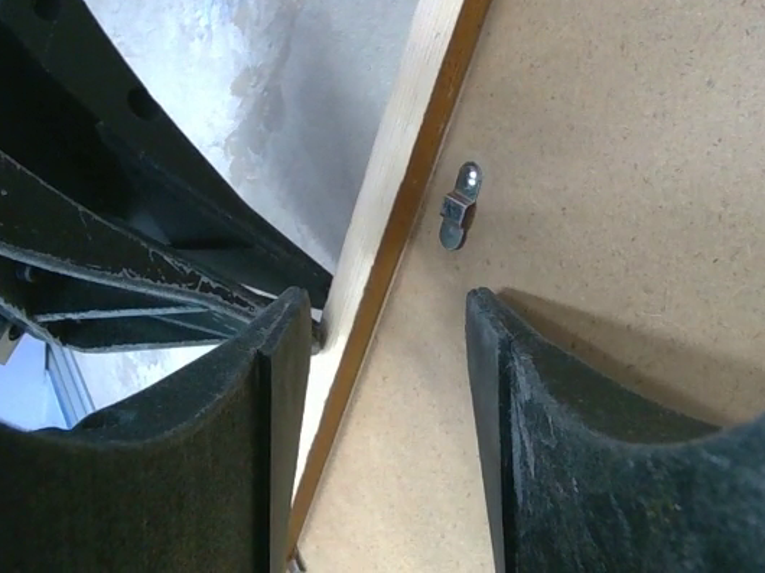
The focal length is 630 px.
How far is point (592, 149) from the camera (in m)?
0.13
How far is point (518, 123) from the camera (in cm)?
14.2
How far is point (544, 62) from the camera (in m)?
0.14
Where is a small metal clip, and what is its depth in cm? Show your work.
Position in the image: (458, 211)
Endpoints: (447, 249), (469, 162)
Span in pixels = sqrt((469 - 447)^2 + (249 - 162)^2) = 90 px
Actual span ≈ 2.3 cm
Distance from the camera = focal length * actual span / span in pixels = 630 * 2.3 / 90 = 16.1 cm
